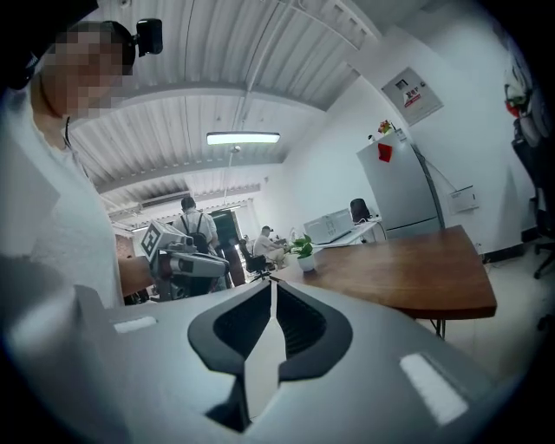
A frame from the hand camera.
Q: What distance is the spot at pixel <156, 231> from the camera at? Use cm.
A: About 20.2 cm.
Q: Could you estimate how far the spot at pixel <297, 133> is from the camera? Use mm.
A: About 2561 mm.
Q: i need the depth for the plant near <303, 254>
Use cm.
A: About 74.0 cm.
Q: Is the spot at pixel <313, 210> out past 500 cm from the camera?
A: No.
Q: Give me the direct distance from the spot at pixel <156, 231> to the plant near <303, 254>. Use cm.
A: About 69.5 cm.
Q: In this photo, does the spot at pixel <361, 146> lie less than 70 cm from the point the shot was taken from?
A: No.
